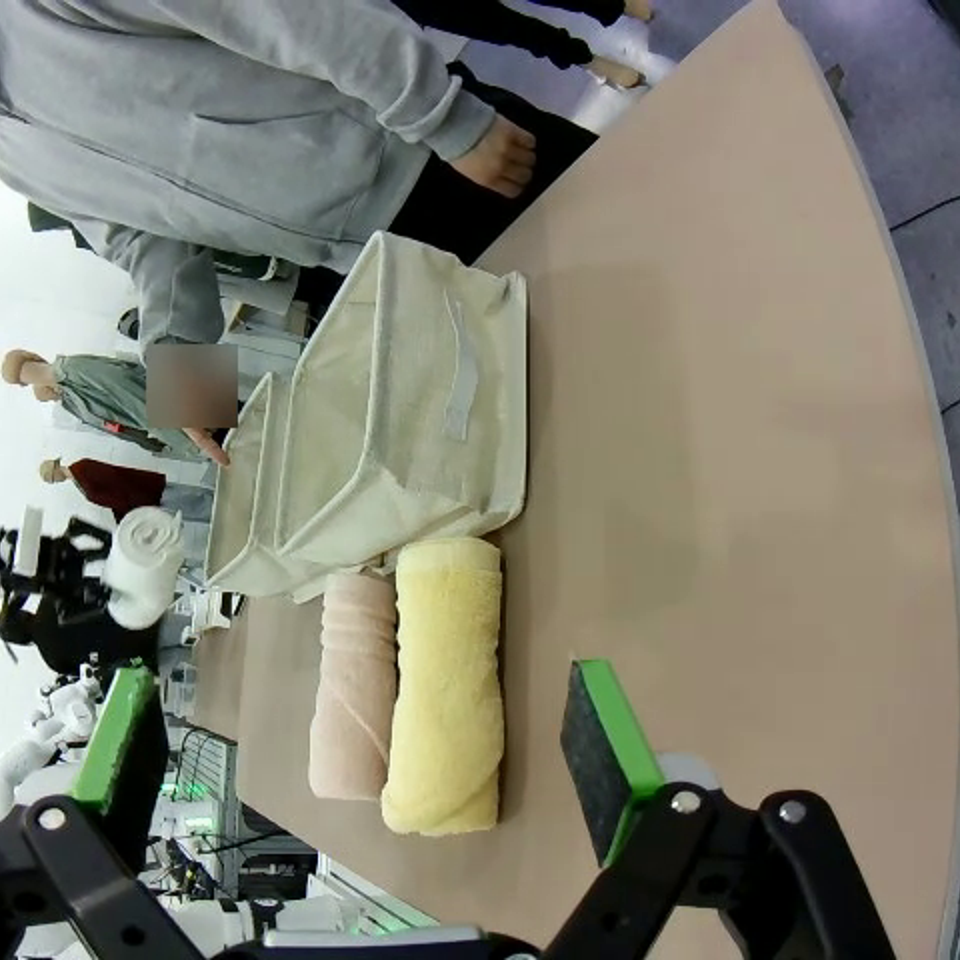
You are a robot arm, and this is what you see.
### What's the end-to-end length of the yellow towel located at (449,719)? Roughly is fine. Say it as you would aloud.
Twenty-one centimetres

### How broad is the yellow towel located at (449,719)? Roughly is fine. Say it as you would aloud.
Seven centimetres

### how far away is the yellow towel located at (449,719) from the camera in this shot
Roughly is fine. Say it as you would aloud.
Forty-eight centimetres

